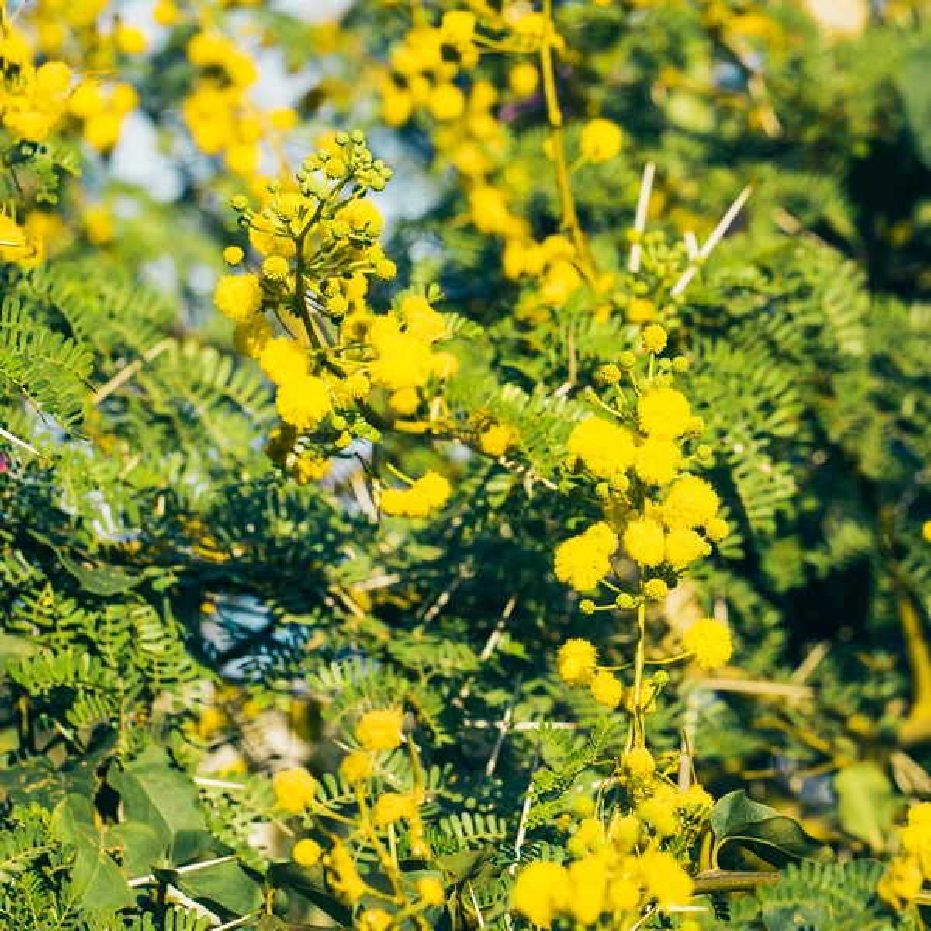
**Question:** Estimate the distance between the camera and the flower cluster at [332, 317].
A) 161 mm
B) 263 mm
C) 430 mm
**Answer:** C) 430 mm

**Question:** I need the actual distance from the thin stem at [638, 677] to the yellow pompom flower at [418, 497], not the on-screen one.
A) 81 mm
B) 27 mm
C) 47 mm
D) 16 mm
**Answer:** A) 81 mm

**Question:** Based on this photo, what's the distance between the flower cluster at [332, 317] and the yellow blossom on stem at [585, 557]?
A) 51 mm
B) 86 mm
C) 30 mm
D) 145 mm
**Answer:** B) 86 mm

